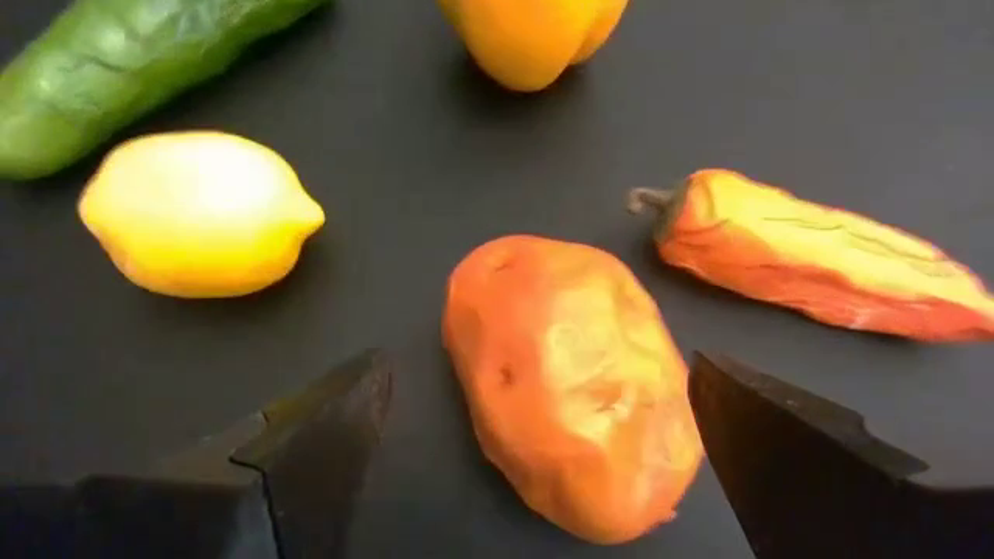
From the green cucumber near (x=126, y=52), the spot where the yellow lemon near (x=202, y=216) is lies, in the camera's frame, 5.2 cm to the right, 6.7 cm down and 3.9 cm back.
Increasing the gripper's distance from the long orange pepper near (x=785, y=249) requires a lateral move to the left.
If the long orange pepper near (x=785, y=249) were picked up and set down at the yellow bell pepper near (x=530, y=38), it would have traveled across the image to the left.
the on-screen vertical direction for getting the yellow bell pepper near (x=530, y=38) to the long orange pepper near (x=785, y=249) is down
